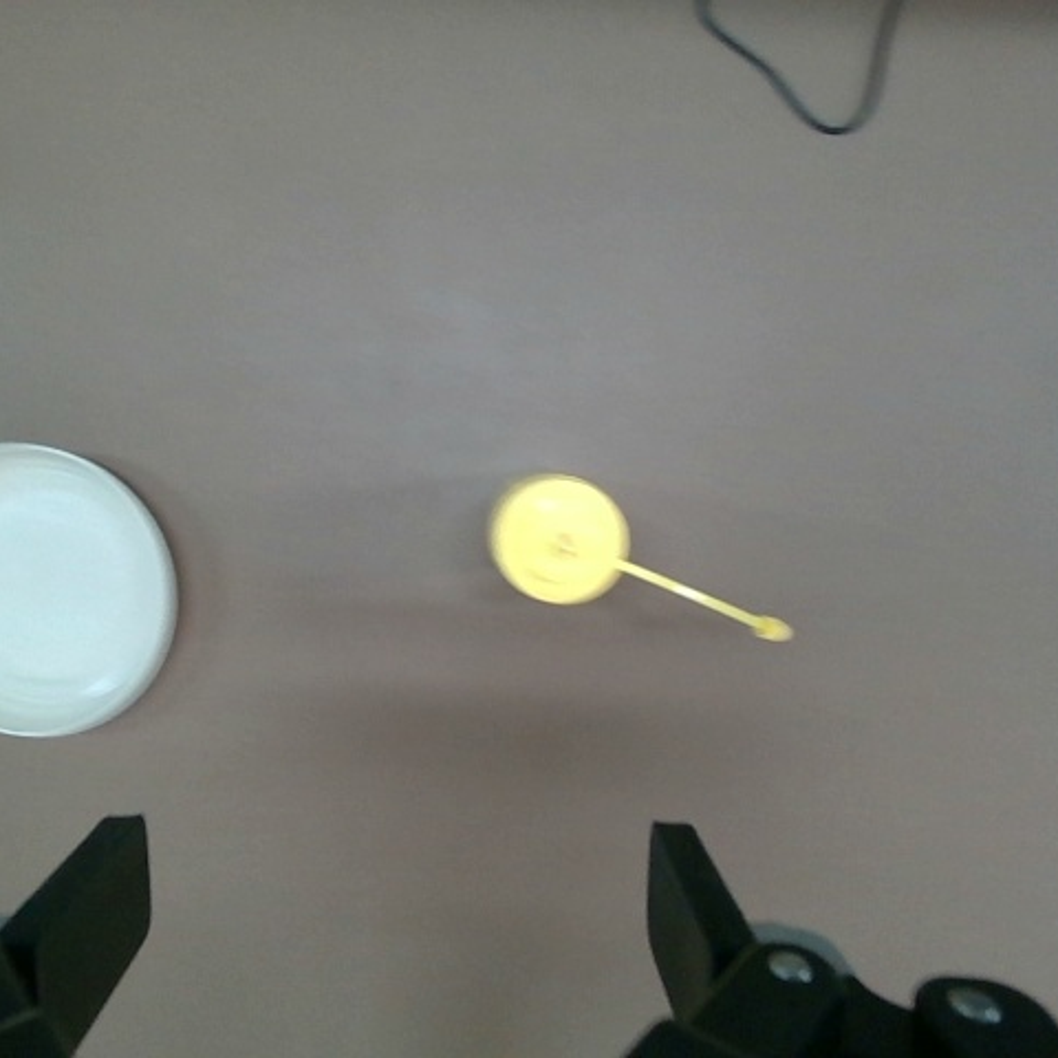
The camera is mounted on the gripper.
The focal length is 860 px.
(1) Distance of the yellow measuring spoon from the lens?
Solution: approximately 41.2 cm
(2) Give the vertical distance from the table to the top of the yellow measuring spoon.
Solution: approximately 16.8 cm
